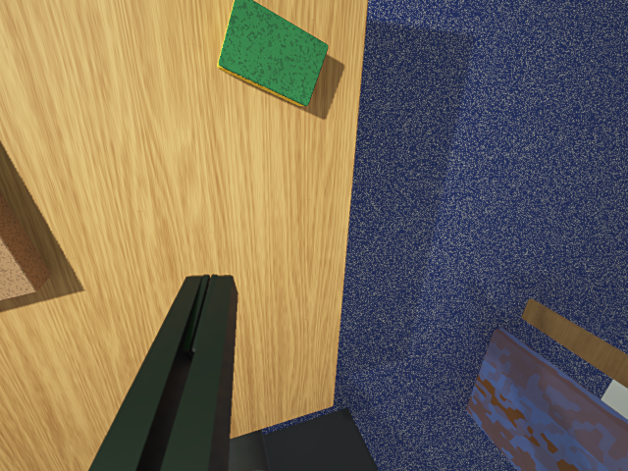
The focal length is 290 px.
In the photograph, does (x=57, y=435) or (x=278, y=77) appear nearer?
(x=278, y=77)

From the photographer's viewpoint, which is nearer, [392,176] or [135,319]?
[135,319]

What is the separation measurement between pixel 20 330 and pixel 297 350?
338 millimetres

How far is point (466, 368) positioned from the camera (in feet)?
7.24

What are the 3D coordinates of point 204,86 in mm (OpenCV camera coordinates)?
(-107, -146, 288)

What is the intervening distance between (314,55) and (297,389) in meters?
0.49

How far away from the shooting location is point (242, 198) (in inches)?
13.54

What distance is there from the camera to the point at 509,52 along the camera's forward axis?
1.29 metres

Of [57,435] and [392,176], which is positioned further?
[392,176]

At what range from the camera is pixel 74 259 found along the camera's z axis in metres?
0.31

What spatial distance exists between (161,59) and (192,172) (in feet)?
0.34

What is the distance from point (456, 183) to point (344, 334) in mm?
981

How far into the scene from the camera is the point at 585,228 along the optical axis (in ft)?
6.62

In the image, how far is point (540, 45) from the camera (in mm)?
1325

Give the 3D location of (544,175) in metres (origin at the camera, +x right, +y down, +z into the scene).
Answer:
(1.306, -0.343, 1.669)

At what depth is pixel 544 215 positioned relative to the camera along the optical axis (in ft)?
5.94

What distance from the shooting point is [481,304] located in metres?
1.95
